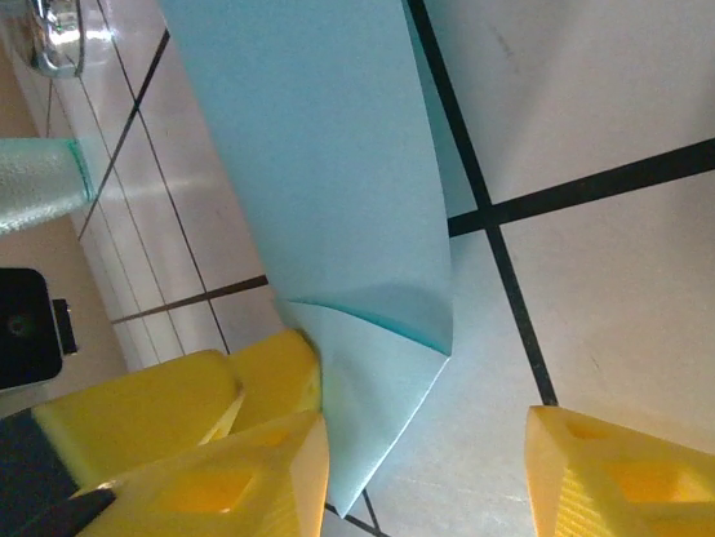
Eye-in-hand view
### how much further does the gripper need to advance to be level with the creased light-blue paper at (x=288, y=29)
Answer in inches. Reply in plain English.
Moving straight along its axis, the tool tip reaches the level of the creased light-blue paper at (x=288, y=29) after 2.4 in.

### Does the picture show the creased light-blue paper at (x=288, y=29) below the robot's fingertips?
No.

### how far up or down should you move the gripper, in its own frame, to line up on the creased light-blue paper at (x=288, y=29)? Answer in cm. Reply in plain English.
The up/down offset of the creased light-blue paper at (x=288, y=29) from the tool axis, in the gripper frame, is 6.5 cm up.

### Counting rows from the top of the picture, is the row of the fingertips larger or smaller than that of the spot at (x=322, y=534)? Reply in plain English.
The row number is smaller for the fingertips.

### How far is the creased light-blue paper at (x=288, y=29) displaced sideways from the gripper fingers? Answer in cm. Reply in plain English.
The left-right offset of the creased light-blue paper at (x=288, y=29) with respect to the end effector is 3.1 cm to the left.

